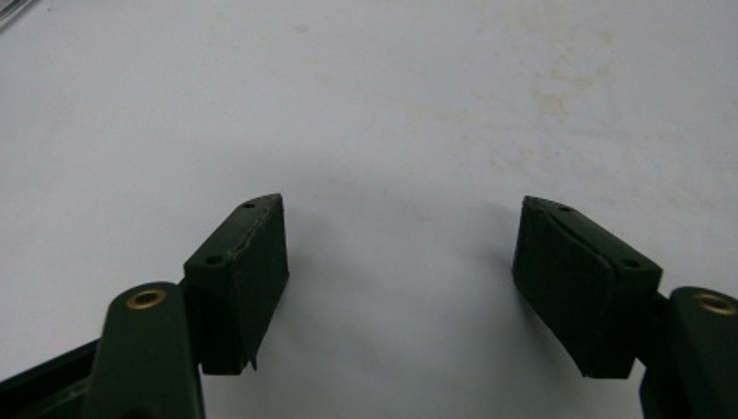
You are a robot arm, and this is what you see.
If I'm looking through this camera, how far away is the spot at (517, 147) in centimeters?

13.3

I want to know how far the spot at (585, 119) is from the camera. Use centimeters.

13.9

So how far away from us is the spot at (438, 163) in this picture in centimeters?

12.9

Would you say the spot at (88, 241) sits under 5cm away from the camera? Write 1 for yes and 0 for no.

0

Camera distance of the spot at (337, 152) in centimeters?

13.0

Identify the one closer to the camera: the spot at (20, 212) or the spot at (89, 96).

spot at (20, 212)

